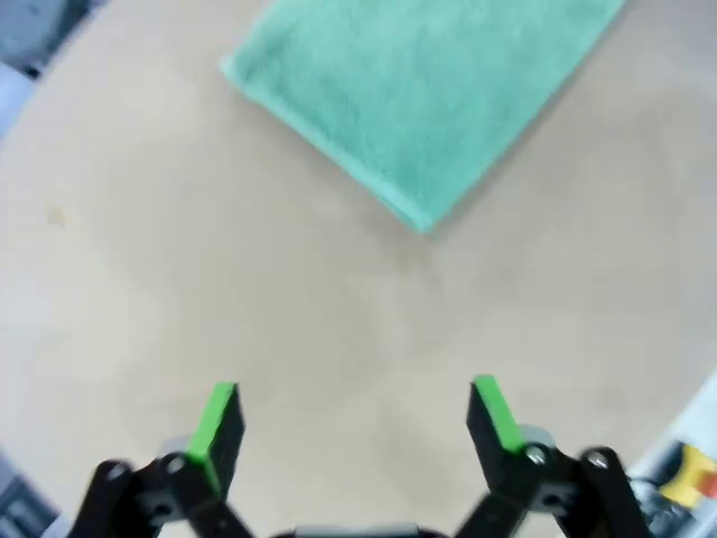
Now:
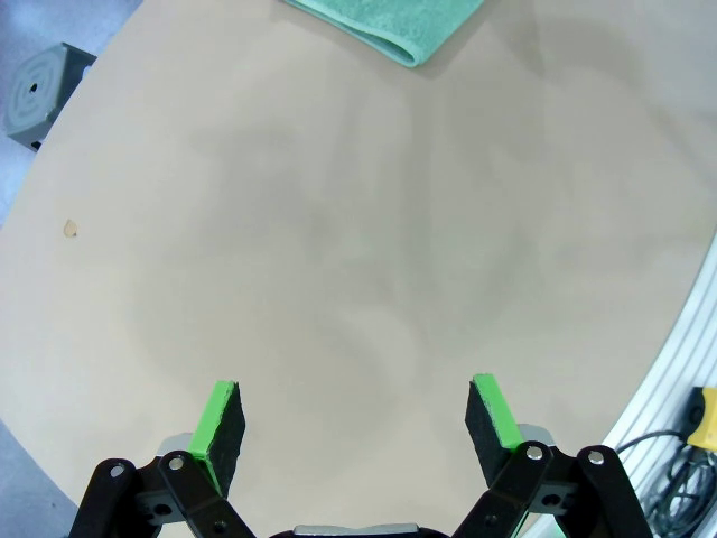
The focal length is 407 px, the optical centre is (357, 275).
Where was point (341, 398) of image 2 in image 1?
[360, 452]
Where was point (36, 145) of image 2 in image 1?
[31, 72]
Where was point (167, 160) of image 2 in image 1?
[183, 152]
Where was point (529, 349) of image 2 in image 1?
[557, 421]
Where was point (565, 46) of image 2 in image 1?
[659, 102]
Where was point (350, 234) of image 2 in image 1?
[400, 284]
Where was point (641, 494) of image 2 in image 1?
hidden
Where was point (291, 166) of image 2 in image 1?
[342, 189]
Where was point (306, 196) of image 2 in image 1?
[355, 230]
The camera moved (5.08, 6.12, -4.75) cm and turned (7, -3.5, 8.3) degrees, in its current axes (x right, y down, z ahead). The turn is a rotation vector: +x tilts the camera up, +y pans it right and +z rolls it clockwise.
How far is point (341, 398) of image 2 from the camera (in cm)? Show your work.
Same point in image 1: (360, 452)
Lens distortion: too large to triangulate
Depth ≈ 29.9 cm
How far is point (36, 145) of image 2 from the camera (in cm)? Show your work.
Same point in image 1: (31, 72)
Lens distortion: too large to triangulate
Depth ≈ 93.2 cm
